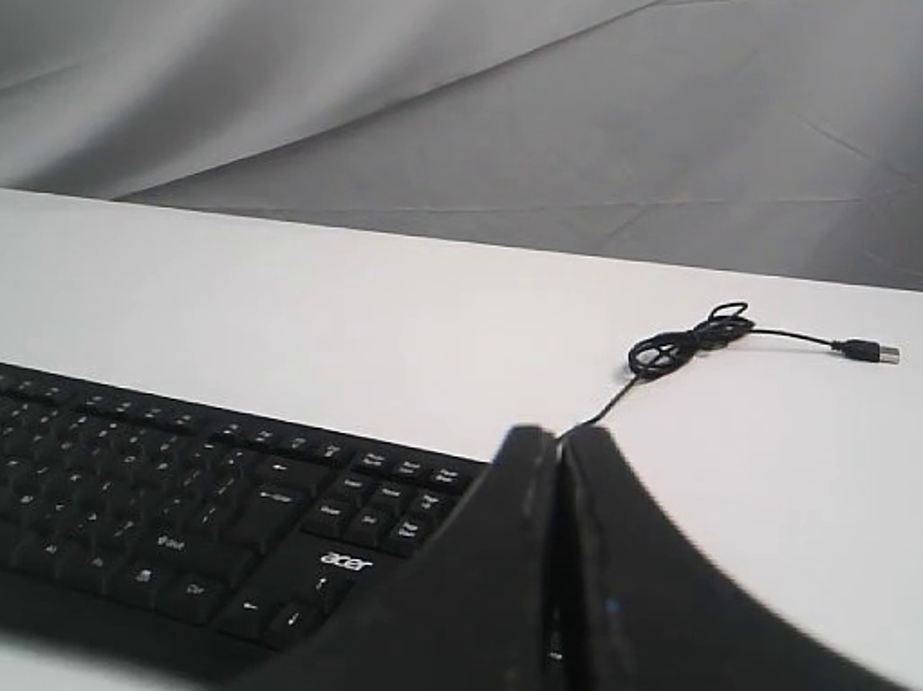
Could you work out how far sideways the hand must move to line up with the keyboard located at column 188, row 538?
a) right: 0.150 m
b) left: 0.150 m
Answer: b
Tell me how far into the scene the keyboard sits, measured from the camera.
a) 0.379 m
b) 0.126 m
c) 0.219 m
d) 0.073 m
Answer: a
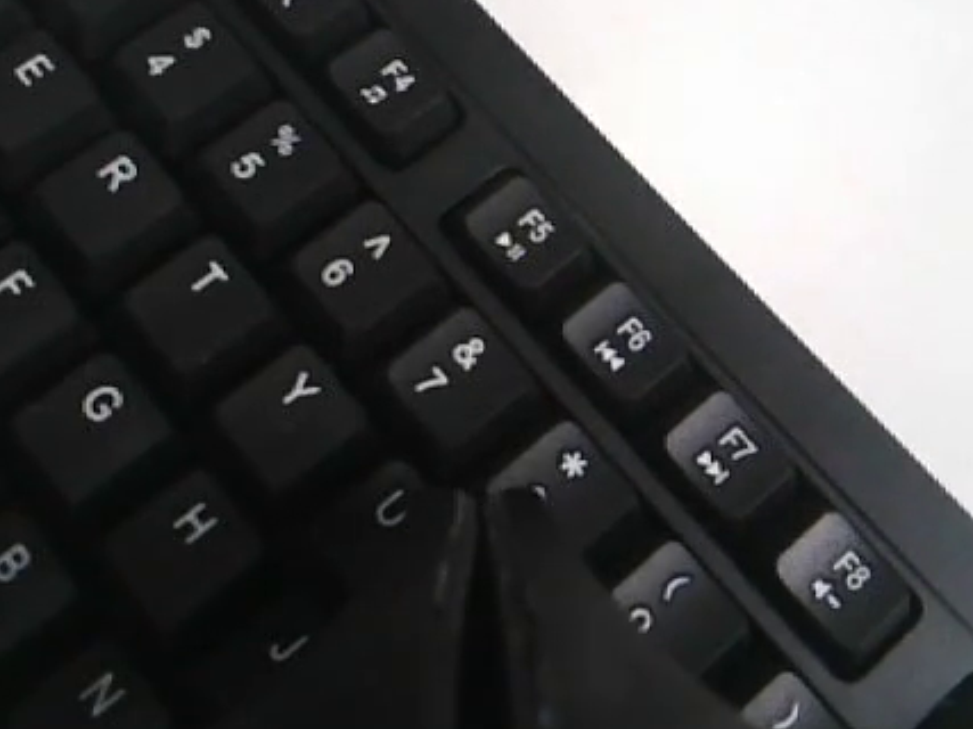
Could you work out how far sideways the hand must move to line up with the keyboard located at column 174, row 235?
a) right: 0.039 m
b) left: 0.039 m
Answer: b
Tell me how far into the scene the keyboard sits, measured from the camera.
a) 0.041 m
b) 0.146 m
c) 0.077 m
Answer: b
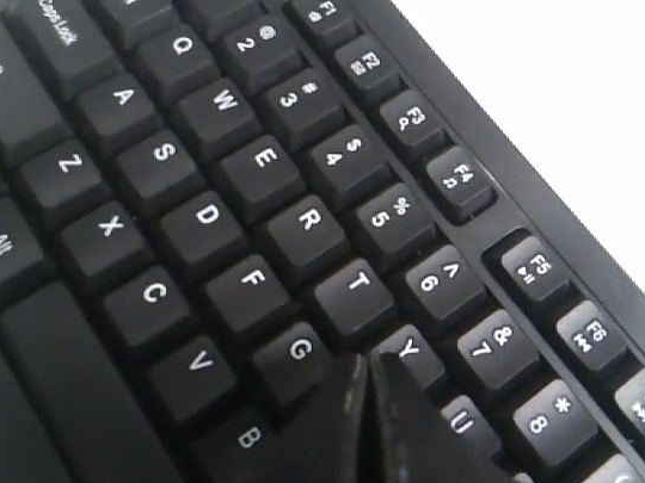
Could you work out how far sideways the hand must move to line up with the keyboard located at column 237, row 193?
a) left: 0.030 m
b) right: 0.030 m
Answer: a
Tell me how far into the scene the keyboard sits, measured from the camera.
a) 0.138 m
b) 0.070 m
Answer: a
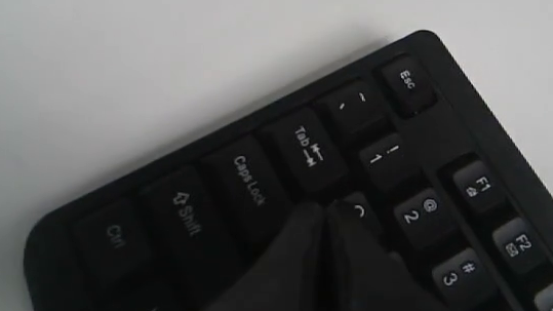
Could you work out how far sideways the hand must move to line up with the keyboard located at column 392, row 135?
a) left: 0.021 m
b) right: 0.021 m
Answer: b
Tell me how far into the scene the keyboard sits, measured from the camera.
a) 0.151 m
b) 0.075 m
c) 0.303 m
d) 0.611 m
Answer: a
